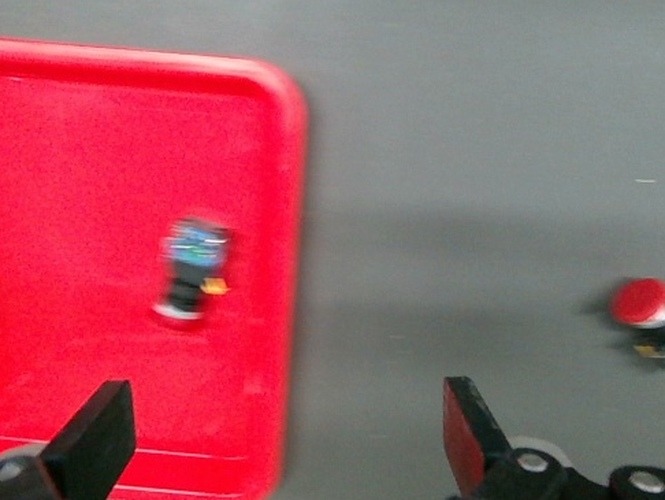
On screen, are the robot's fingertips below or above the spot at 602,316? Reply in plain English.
In the image, the robot's fingertips are below the spot at 602,316.
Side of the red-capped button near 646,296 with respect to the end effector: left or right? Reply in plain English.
The side of the gripper that the red-capped button near 646,296 is on is the right.
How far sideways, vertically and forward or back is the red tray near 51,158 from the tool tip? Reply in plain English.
The displacement from the fingertips to the red tray near 51,158 in the end-effector frame is 18.2 cm to the left, 8.2 cm up and 21.4 cm forward.
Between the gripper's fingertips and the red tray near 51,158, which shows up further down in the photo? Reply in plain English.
The gripper's fingertips are further down in the photo.
